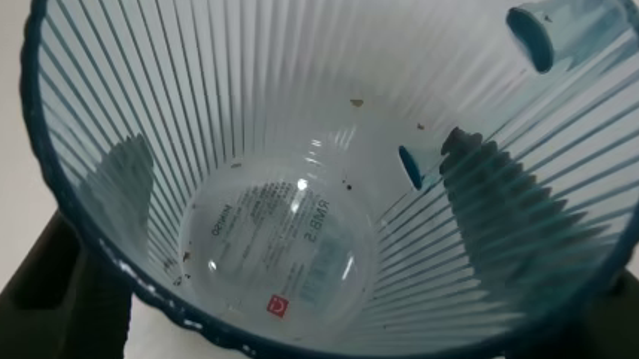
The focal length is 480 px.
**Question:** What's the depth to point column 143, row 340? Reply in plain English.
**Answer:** From the lens, point column 143, row 340 is about 154 millimetres away.

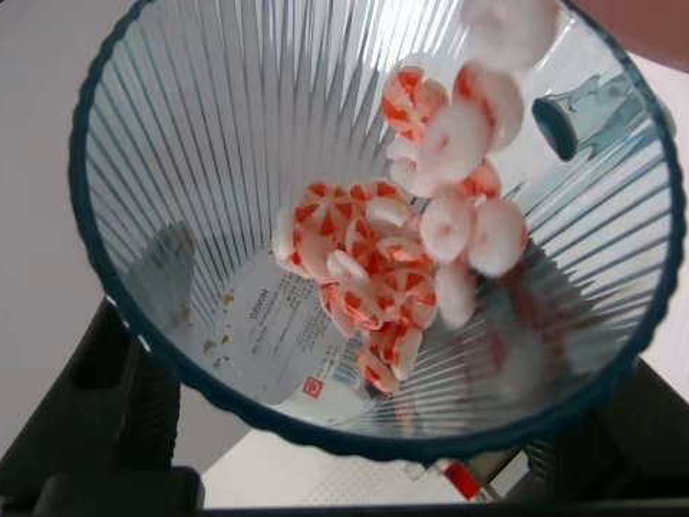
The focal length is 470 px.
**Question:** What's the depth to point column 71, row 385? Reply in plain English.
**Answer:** From the lens, point column 71, row 385 is about 71 millimetres away.

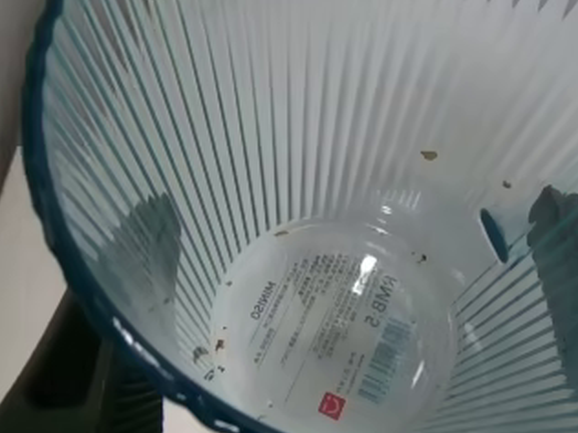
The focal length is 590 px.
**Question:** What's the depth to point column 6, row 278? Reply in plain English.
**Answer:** From the lens, point column 6, row 278 is about 234 millimetres away.

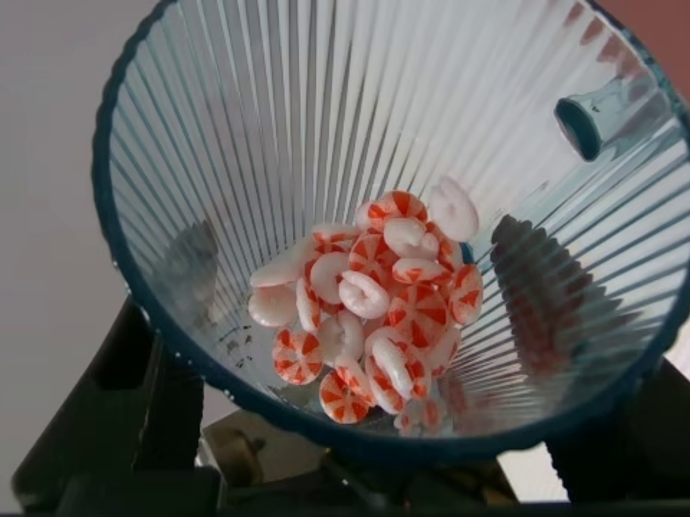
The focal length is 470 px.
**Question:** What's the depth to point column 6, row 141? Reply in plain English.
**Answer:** From the lens, point column 6, row 141 is about 386 millimetres away.

